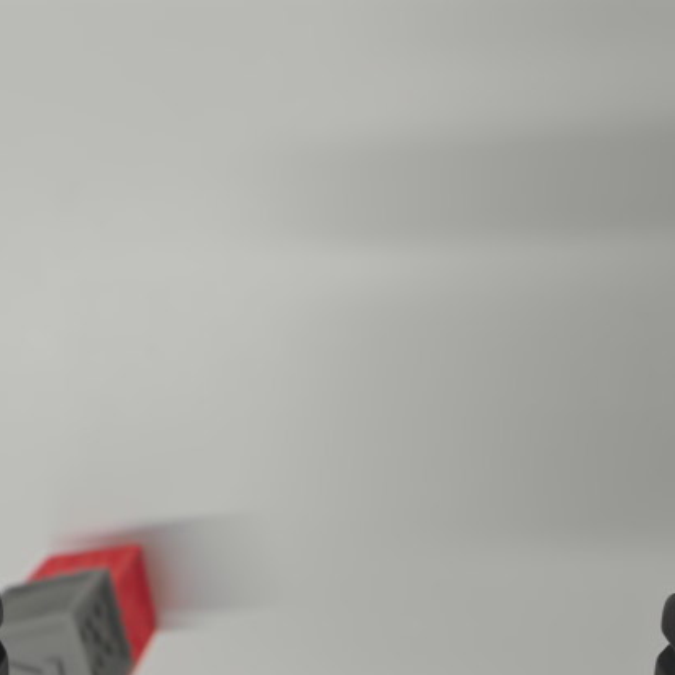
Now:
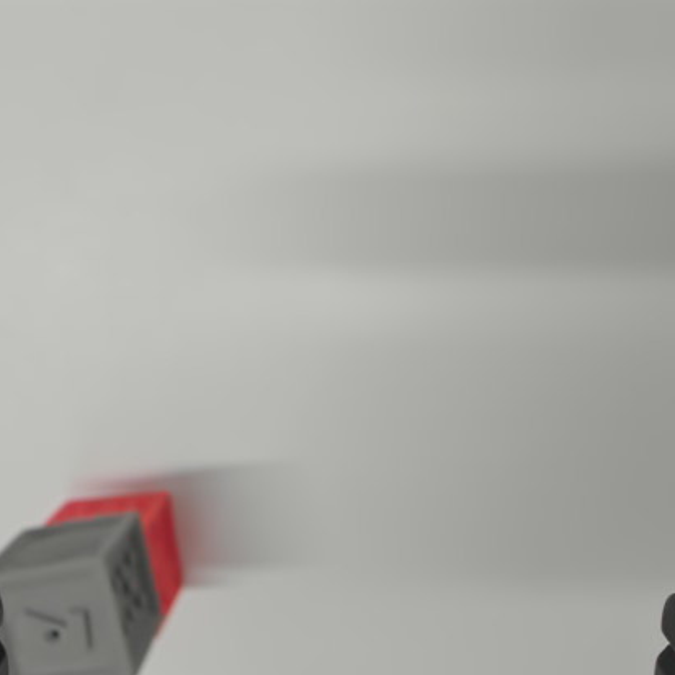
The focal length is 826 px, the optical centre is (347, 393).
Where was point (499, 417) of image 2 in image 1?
[435, 465]
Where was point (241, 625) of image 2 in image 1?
[211, 663]
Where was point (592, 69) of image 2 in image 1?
[498, 155]
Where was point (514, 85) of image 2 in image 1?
[430, 172]
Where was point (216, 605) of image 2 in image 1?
[188, 646]
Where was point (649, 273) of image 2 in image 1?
[562, 332]
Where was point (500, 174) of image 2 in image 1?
[423, 249]
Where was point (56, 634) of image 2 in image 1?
out of view
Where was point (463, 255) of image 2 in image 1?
[394, 322]
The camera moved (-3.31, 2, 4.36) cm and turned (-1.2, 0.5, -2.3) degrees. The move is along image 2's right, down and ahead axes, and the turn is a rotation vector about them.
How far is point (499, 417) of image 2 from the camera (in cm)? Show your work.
Match in image 1: (435, 465)
Lens distortion: small
Corrected for the turn = (435, 465) rotated by (1.2, -0.5, 2.3) degrees = (425, 451)
Parallax in x = 425 - 499 = -74 px
Pixels from centre = 425 - 347 = 78 px
Depth = (focal length * move right - pixels from centre * move ahead) / parallax = (826 * (-3.31) - 78 * 4.36) / (-74) = (-2734.06 - 340.08) / (-74) = -3074.14 / (-74) = 41.5 cm
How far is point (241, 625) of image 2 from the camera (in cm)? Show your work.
Match in image 1: (211, 663)
Lens distortion: small
Corrected for the turn = (211, 663) rotated by (1.2, -0.5, 2.3) degrees = (194, 639)
Parallax in x = 194 - 241 = -47 px
Pixels from centre = 194 - 347 = -153 px
Depth = (focal length * move right - pixels from centre * move ahead) / parallax = (826 * (-3.31) - (-153) * 4.36) / (-47) = (-2734.06 - (-667.08)) / (-47) = -2066.98 / (-47) = 44.0 cm
